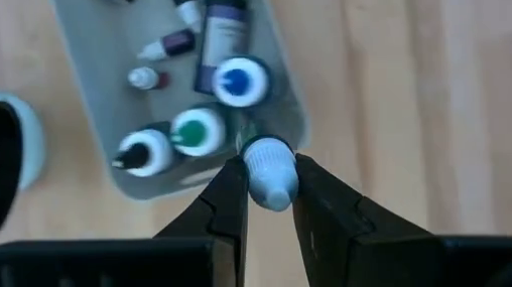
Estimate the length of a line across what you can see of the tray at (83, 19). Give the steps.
True size ≈ 15.5 cm
Edge pixels: (75, 73), (270, 11)
Size in pixels = √((270 - 75)² + (73 - 11)²) = 205 px
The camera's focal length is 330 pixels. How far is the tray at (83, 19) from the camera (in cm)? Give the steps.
Depth = focal length · true size / size in pixels = 330 · 15.5 / 205 = 25.0 cm
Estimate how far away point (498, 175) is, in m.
0.24
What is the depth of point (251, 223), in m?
0.28
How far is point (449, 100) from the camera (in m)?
0.24
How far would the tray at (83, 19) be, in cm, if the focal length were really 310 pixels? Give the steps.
Depth = focal length · true size / size in pixels = 310 · 15.5 / 205 = 23.4 cm
